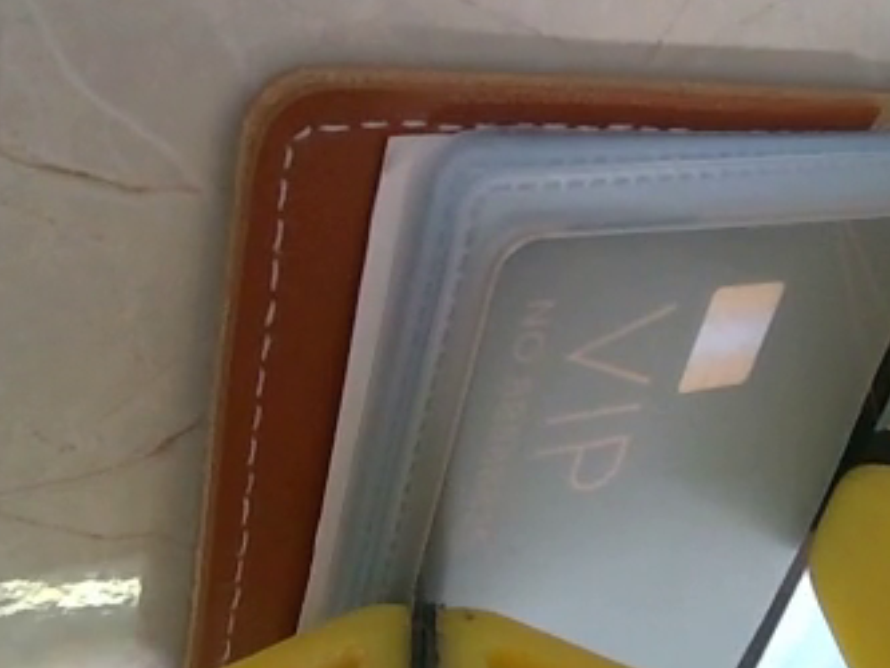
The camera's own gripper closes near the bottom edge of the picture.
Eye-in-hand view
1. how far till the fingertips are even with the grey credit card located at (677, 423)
approximately 0.6 in
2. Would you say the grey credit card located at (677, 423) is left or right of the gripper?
right
